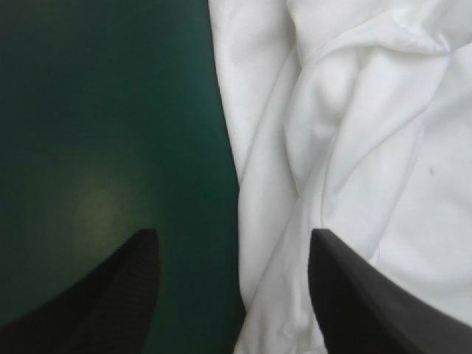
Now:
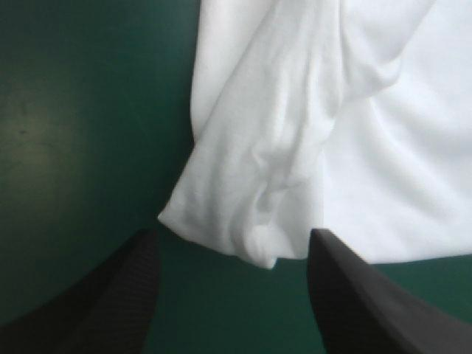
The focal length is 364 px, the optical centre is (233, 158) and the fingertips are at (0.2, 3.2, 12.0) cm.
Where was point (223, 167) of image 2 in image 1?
[265, 338]
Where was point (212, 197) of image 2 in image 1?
out of view
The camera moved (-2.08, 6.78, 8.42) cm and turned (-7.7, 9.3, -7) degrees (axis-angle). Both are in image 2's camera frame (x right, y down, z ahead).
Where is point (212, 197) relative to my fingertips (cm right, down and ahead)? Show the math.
Match in image 1: out of view, so can't triangulate
Estimated depth ≈ 15.3 cm
Right of the camera = (x - centre x) × depth / focal length = (212 - 233) × 15.3 / 364 = -0.9 cm
Down from the camera = (y - centre y) × depth / focal length = (197 - 158) × 15.3 / 364 = 1.6 cm
Offset = (right, down, depth) - fingertips = (-0.9, 1.6, 15.3) - (0.2, 3.2, 12.0) = (-1.1, -1.6, 3.3) cm
Between the fingers? no
